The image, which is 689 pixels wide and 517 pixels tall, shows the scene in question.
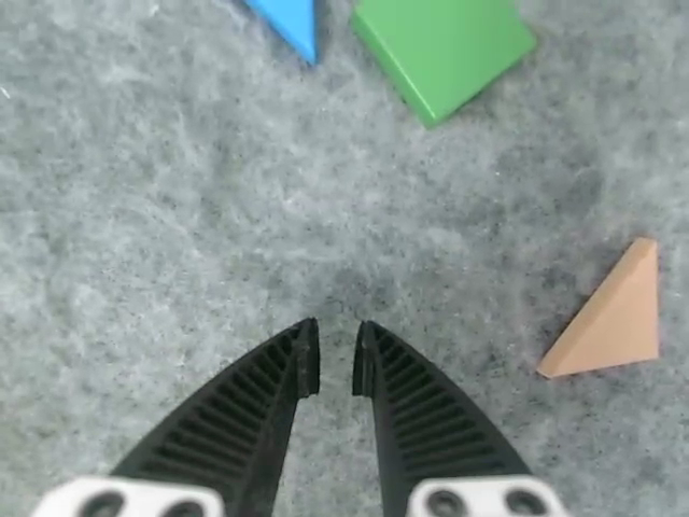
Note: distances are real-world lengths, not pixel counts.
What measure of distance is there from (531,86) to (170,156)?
100mm

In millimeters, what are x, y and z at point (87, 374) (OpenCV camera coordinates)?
(-71, 31, 130)

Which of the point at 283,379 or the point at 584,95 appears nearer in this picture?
the point at 283,379

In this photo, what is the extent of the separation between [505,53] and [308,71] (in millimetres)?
51

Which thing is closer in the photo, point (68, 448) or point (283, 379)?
point (283, 379)

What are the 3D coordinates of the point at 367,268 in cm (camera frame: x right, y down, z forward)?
(0.4, 0.3, 13.6)

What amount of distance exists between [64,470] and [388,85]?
136mm

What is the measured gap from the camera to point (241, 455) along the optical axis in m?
0.08

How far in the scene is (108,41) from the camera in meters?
0.12

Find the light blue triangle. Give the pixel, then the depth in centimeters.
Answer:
[290,16], 12.0 centimeters

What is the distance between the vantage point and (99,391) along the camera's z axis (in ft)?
0.43

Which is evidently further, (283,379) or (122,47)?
(122,47)

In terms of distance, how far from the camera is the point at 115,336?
130 millimetres

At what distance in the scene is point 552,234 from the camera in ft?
0.46

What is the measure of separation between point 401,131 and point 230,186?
0.05 metres

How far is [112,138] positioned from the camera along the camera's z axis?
0.13 meters

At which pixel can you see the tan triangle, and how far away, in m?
[608, 317], 0.136 m

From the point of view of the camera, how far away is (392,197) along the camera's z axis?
13.5cm

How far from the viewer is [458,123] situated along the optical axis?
13.5 cm
